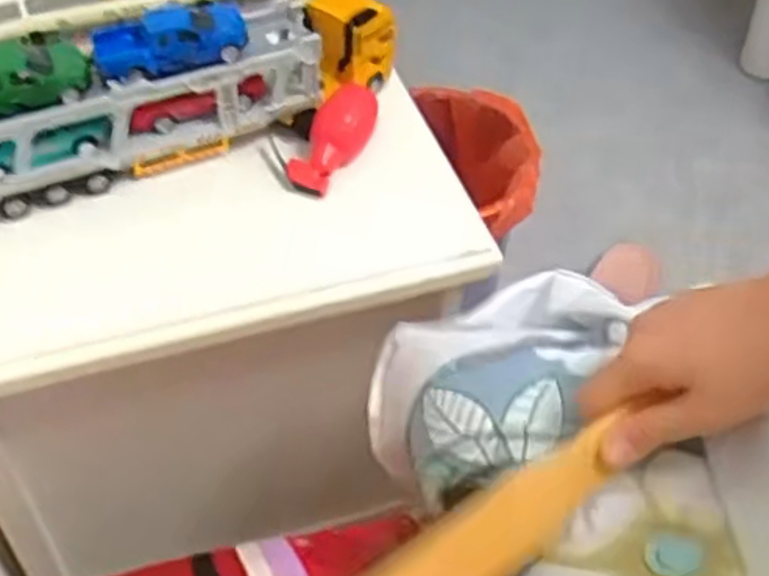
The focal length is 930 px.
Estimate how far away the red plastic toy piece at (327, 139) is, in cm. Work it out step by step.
Edges: (365, 86), (303, 192)
Physical span ≈ 9.4 cm
Apparent span = sqrt((365 - 303)^2 + (192 - 86)^2) = 123 px
Depth = focal length * physical span / apparent span = 930 * 9.4 / 123 = 71.1 cm
